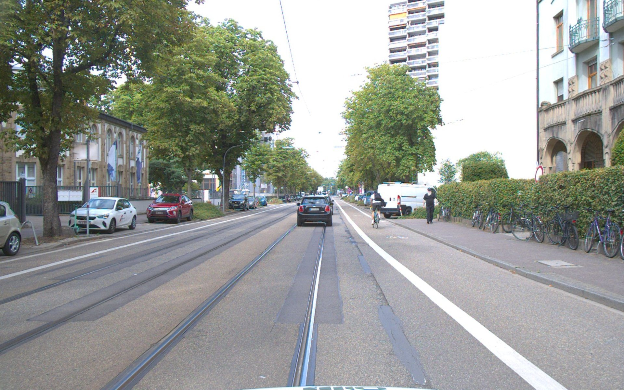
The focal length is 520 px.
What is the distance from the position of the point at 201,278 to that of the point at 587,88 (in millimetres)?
22210

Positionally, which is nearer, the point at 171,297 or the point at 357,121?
the point at 171,297

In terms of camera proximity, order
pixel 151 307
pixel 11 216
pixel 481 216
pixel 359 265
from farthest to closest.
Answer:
pixel 481 216, pixel 11 216, pixel 359 265, pixel 151 307

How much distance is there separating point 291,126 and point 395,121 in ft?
39.9

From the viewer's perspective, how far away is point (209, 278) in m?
9.75

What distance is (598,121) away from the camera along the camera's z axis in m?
20.3

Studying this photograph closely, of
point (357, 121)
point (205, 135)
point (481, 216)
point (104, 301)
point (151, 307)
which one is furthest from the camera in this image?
point (357, 121)

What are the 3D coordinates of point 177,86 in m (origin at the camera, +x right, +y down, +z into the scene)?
(-9.26, -6.63, 34.72)

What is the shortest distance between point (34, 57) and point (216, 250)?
8306 mm

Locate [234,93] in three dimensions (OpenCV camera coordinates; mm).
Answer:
(-6666, -7582, 42291)

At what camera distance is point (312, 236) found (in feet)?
62.3

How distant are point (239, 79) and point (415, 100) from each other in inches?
619

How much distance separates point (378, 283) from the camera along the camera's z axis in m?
9.06

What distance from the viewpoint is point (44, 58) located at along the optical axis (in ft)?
54.3

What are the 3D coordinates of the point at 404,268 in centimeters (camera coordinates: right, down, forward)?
(182, 153, 1091)

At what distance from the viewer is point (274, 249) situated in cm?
1475

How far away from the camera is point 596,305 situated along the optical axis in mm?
7292

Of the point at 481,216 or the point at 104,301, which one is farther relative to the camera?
the point at 481,216

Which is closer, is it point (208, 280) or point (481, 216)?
point (208, 280)

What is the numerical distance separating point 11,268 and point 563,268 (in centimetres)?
1182

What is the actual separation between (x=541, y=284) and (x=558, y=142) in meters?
18.7

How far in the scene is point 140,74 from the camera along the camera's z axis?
22.7 meters

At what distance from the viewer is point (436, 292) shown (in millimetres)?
8317
